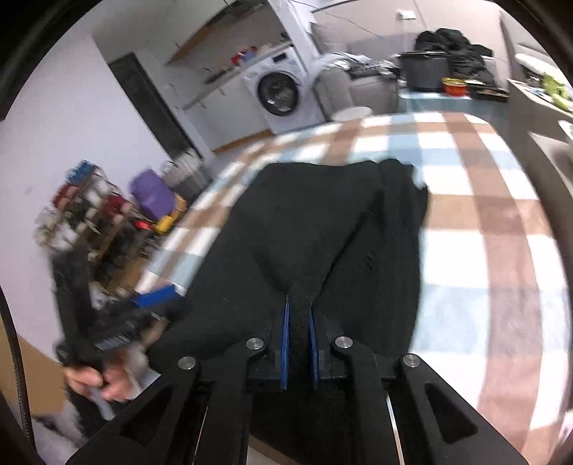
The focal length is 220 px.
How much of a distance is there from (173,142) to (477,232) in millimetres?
3748

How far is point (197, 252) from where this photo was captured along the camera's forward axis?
39.1 cm

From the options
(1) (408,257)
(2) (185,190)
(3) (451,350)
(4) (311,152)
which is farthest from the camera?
(2) (185,190)

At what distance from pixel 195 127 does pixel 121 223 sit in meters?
2.372

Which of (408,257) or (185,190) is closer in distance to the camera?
(408,257)

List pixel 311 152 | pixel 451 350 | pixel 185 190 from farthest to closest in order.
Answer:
pixel 185 190, pixel 311 152, pixel 451 350

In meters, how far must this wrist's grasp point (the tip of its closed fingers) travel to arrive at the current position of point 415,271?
0.122

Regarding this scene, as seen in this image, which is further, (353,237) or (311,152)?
(311,152)

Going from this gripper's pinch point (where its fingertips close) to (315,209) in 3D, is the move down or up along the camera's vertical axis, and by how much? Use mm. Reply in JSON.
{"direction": "up", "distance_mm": 83}

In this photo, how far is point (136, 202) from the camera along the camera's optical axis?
5.147 ft

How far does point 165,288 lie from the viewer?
25.3cm

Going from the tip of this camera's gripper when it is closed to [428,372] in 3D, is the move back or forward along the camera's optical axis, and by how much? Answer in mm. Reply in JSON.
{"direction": "back", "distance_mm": 72}

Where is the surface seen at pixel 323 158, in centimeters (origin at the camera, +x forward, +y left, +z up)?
(42.2, -5.9, 18.2)

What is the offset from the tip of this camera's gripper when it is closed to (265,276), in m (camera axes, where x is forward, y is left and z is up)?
(0.103, 0.033, 0.005)

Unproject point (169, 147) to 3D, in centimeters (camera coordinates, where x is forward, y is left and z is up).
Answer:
(277.0, 196.3, 156.1)

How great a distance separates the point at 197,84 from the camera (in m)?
2.654

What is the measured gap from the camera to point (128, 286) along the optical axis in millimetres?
1214

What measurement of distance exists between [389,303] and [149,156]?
248.3 cm

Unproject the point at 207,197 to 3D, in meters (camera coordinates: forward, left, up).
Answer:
(0.566, 0.242, 0.138)

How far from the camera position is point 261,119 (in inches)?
95.86

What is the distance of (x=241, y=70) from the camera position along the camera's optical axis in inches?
74.12

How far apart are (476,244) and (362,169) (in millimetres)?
183

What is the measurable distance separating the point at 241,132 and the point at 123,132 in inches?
64.82

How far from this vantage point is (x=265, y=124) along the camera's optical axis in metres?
2.472

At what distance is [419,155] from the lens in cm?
30.2

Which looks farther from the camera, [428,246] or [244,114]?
[244,114]

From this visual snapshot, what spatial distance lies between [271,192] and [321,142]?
0.838ft
